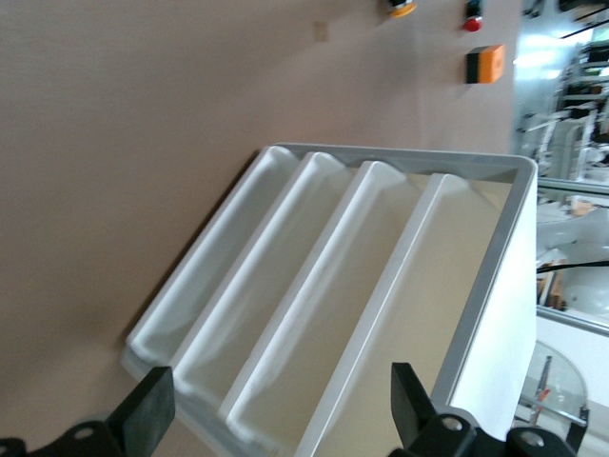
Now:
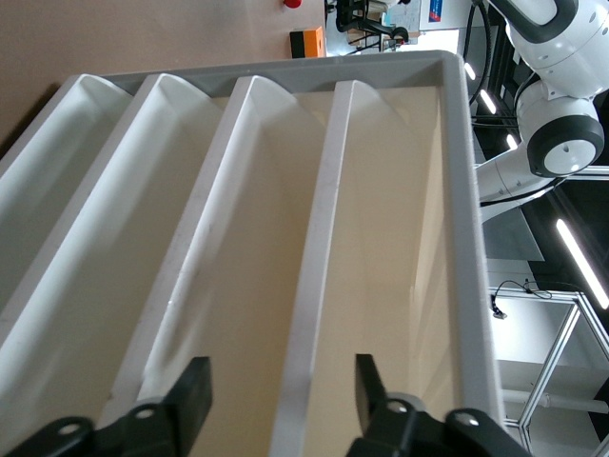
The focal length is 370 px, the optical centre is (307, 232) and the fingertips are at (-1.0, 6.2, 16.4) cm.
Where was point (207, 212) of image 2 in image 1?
[320, 261]
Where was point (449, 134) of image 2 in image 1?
[497, 227]
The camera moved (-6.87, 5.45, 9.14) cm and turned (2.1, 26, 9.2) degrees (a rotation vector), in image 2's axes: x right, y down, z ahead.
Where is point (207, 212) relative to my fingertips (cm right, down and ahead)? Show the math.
In image 1: (320, 261)
Lens distortion: small
Corrected for the turn = (320, 261) rotated by (-2.1, -26, -9.2) degrees = (149, 290)
Parallax in y = 290 - 212 = 78 px
Pixels from centre = 290 - 232 = 58 px
Depth = (focal length × move down - pixels from centre × move ahead) / parallax = (370 × 5.45 - 58 × 9.14) / 78 = (2016.5 - 530.12) / 78 = 1486.38 / 78 = 19.1 cm
Right of the camera = (x - centre x) × depth / focal length = (207 - 307) × 19.1 / 370 = -5.2 cm
Down from the camera = (y - centre y) × depth / focal length = (212 - 232) × 19.1 / 370 = -1.0 cm
From the fingertips = (right, down, depth) - fingertips = (-5.2, -1.0, 19.1) - (-1.0, 6.2, 16.4) = (-4.2, -7.2, 2.7) cm
Between the fingers? no
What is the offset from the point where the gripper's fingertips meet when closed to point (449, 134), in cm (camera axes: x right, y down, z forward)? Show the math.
In image 1: (497, 227)
Lens distortion: small
Corrected for the turn = (497, 227) rotated by (-2.1, -26, -9.2) degrees = (313, 226)
Parallax in x = 313 - 449 = -136 px
Pixels from centre = 313 - 307 = 6 px
Depth = (focal length × move right - pixels from centre × move ahead) / parallax = (370 × (-6.87) - 6 × 9.14) / (-136) = (-2541.9 - 54.84) / (-136) = -2596.74 / (-136) = 19.1 cm
Right of the camera = (x - centre x) × depth / focal length = (449 - 307) × 19.1 / 370 = 7.3 cm
Down from the camera = (y - centre y) × depth / focal length = (134 - 232) × 19.1 / 370 = -5.1 cm
From the fingertips = (right, down, depth) - fingertips = (7.3, -5.1, 19.1) - (-1.0, 6.2, 16.4) = (8.3, -11.3, 2.7) cm
Between the fingers? no
